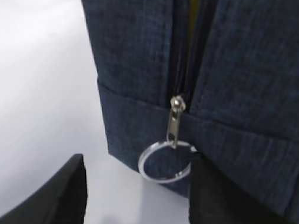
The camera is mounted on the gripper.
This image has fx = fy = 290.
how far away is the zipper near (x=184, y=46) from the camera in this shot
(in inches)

About 4.2 in.

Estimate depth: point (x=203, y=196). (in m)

About 0.101 m.

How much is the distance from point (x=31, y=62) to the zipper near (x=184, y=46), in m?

About 0.260 m.

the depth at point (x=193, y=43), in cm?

About 10.3 cm.

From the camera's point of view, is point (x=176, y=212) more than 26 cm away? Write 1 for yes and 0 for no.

0

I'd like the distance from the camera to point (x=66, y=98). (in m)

About 0.271 m.

